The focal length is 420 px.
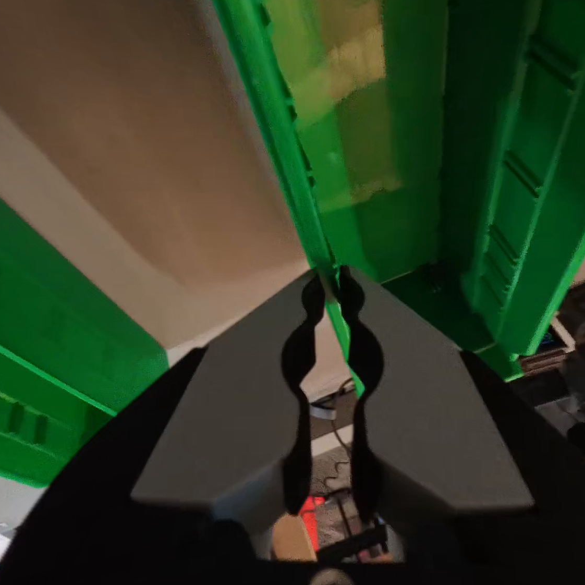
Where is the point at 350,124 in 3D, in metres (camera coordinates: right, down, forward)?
(0.030, -0.081, 0.204)

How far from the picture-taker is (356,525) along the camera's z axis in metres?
3.901

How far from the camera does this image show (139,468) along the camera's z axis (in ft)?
0.232

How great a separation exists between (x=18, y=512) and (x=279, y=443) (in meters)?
0.667

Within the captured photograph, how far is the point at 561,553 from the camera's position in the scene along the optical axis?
0.053 metres

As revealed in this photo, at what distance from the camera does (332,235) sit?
0.260 meters

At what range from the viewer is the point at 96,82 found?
0.772ft

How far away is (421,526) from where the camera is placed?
65mm

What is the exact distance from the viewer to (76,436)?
0.375m

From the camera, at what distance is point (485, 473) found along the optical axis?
0.064 metres

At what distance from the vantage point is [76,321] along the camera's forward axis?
0.940 ft

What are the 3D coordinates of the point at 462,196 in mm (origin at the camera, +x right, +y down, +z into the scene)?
(97, -54, 229)

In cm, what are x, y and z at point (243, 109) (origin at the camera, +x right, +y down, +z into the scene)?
(-2.7, -10.9, 25.9)
